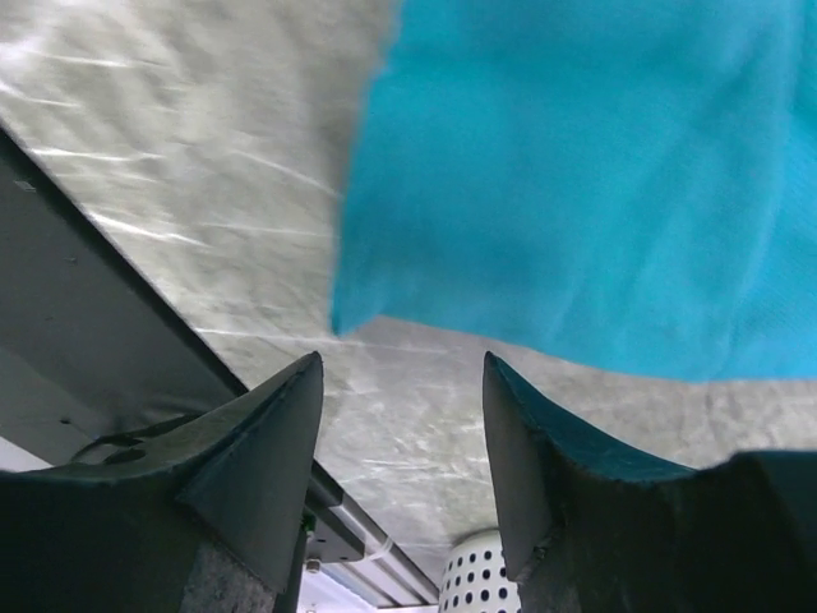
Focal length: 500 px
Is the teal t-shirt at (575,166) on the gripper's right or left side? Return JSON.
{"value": "right"}
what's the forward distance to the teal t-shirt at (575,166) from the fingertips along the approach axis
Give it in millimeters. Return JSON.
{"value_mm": 28}
